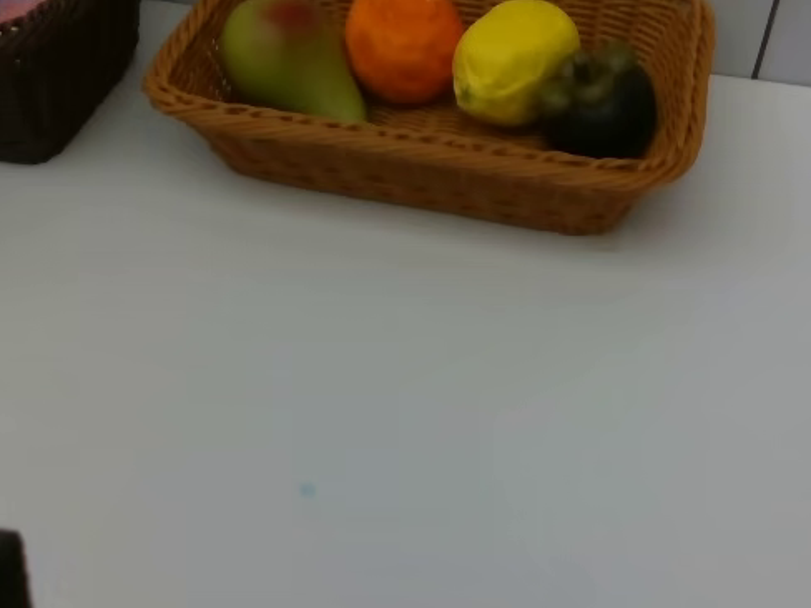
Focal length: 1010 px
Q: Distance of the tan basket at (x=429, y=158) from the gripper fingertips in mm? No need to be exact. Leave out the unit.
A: 397
